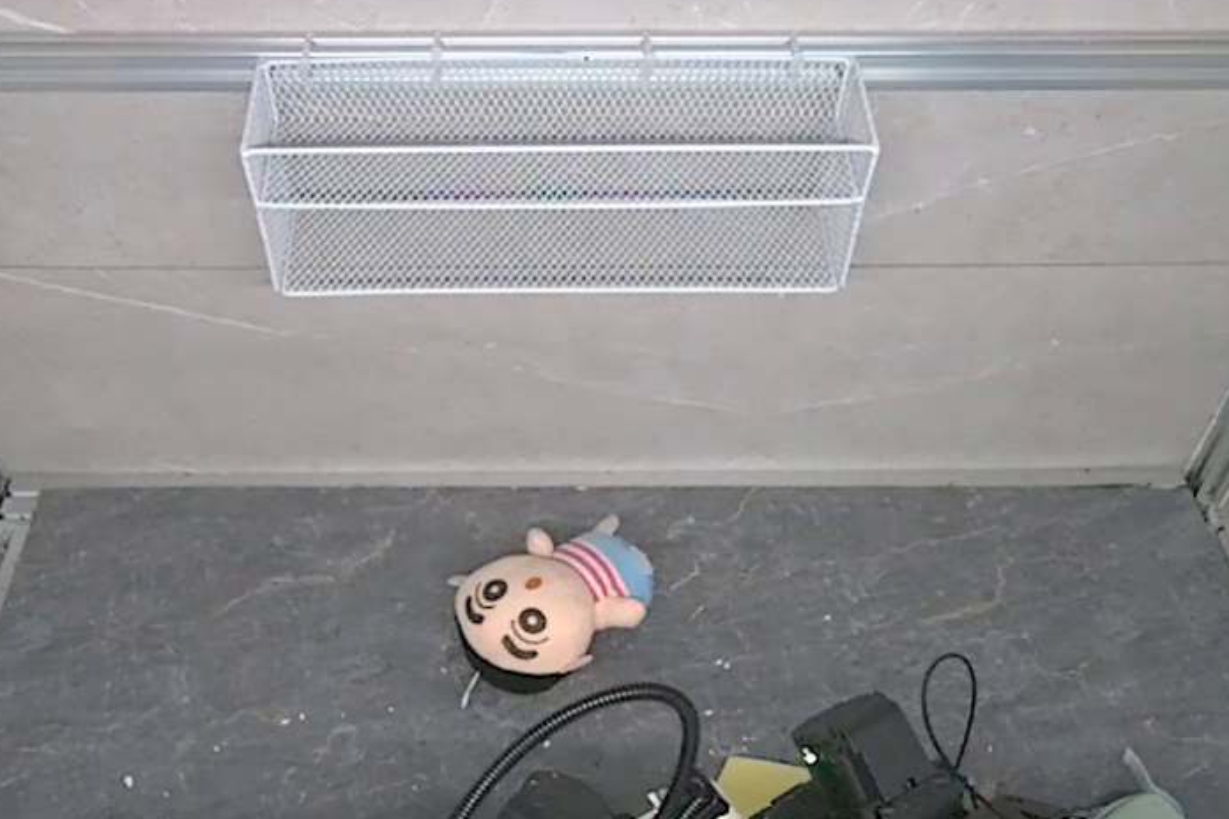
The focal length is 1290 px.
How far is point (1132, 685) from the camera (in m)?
1.091
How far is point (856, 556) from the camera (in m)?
1.180
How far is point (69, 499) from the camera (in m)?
1.224
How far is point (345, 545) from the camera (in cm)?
119.1
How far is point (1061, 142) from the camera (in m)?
1.012
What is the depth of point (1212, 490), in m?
1.267
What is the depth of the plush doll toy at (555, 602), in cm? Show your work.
Real size ≈ 18.3 cm
Edges: (462, 653), (648, 551)
Size in pixels = √((648 - 462)² + (653 - 551)²) = 212 px
Depth = focal length · real size / size in pixels = 1290 · 18.3 / 212 = 111.4 cm
